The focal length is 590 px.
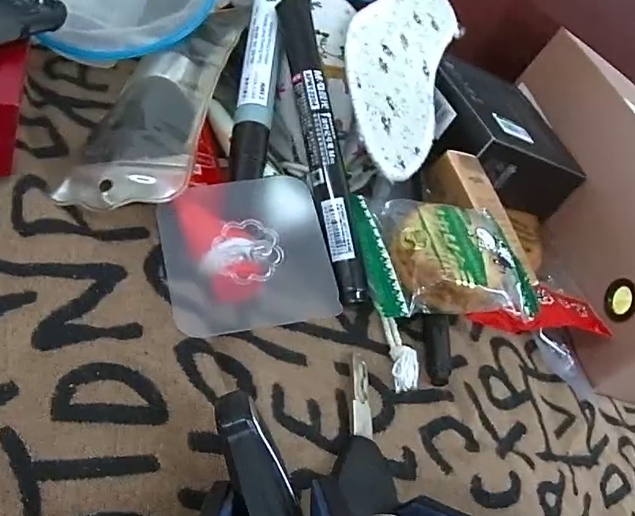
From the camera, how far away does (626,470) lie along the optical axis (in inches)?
11.04

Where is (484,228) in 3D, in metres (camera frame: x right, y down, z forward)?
(0.078, -0.015, 0.268)

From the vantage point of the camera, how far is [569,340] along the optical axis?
1.104 ft

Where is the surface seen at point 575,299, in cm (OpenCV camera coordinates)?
(15.6, 2.0, 33.3)

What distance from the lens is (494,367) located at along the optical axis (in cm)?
27.1

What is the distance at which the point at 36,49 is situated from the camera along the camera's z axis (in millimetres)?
263

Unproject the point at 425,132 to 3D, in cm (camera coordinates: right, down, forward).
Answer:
(5.8, -6.8, 31.0)

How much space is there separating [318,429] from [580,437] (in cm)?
16.0

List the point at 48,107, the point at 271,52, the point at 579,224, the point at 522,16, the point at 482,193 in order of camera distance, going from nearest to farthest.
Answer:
the point at 48,107, the point at 271,52, the point at 482,193, the point at 579,224, the point at 522,16

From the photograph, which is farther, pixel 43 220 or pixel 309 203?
pixel 309 203

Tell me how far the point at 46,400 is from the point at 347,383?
0.11m

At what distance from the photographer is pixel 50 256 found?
7.27 inches

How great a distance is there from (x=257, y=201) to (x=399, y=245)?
6.1cm

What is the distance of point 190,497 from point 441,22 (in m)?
0.34

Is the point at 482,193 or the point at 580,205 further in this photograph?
the point at 580,205

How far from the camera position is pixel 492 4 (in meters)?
0.45

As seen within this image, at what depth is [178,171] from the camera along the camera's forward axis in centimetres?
20.7

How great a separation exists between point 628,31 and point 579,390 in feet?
1.20

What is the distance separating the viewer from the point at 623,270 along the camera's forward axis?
1.060 ft

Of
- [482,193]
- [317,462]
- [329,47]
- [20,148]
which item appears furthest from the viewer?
[482,193]

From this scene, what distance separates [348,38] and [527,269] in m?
0.14

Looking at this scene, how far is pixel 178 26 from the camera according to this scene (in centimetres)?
25.2

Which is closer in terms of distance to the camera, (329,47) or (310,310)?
(310,310)
